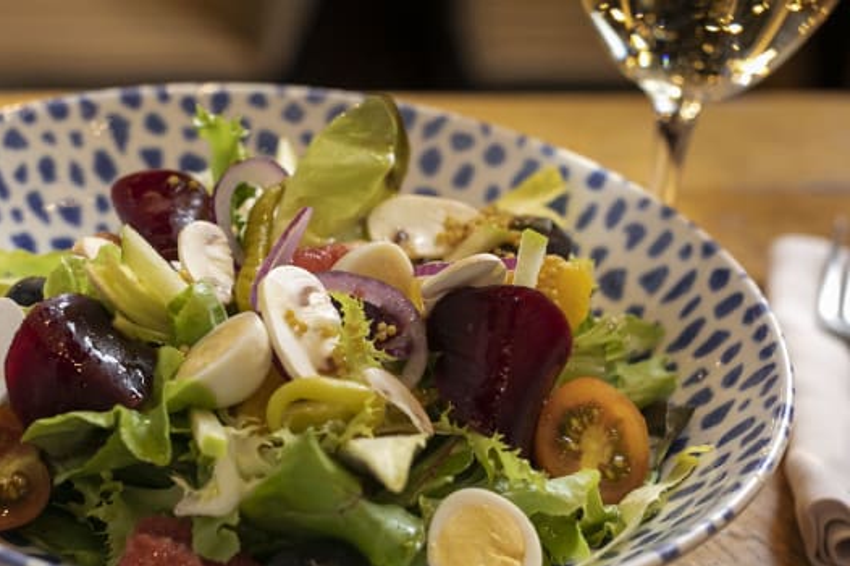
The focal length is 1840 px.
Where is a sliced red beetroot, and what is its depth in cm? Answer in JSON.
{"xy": [498, 358], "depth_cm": 44.7}
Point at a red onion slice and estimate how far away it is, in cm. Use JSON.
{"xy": [393, 309], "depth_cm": 45.6}
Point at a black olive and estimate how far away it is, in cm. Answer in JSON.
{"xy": [548, 230], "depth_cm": 52.1}
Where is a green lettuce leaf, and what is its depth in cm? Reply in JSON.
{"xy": [332, 506], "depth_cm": 41.6}
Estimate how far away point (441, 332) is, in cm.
45.7
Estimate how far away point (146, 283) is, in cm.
46.1
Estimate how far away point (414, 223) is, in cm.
52.4
